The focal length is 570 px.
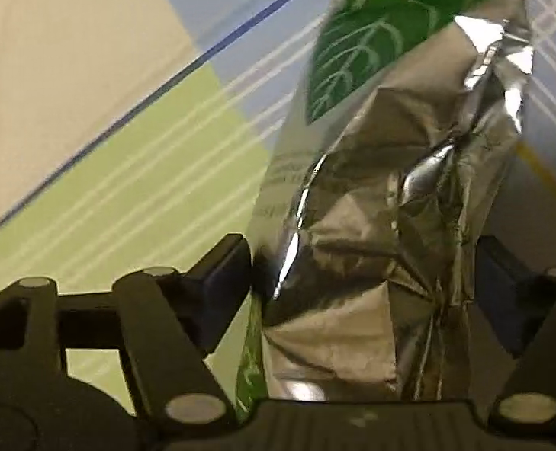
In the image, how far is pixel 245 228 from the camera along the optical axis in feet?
0.65

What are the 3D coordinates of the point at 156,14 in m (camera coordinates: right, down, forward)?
(-0.051, -0.082, 0.214)

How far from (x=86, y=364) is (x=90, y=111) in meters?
0.10

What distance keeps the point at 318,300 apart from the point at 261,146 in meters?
0.08

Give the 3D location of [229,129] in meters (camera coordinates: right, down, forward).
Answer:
(-0.018, -0.034, 0.203)

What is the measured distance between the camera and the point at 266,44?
0.20m

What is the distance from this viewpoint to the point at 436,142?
130 mm

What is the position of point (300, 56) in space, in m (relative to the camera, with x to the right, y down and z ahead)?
(0.008, -0.061, 0.199)

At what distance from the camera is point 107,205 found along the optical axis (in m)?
0.21

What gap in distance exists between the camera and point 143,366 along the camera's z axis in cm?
7.6

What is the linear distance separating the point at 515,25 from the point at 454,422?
108mm

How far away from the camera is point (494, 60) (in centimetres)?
13.1

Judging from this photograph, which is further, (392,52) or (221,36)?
(221,36)

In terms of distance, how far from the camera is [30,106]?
0.733 feet

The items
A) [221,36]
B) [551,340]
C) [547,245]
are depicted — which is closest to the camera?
[551,340]

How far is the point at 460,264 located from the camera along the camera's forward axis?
12.8cm

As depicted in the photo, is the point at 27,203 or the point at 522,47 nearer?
the point at 522,47

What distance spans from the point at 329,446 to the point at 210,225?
145 millimetres

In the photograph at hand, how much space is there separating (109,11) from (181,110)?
58mm

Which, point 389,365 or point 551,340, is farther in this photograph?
point 389,365

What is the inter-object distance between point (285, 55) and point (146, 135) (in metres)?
0.06

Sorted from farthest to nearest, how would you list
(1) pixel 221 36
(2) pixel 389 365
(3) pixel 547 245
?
(1) pixel 221 36
(3) pixel 547 245
(2) pixel 389 365

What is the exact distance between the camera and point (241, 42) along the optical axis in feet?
0.67
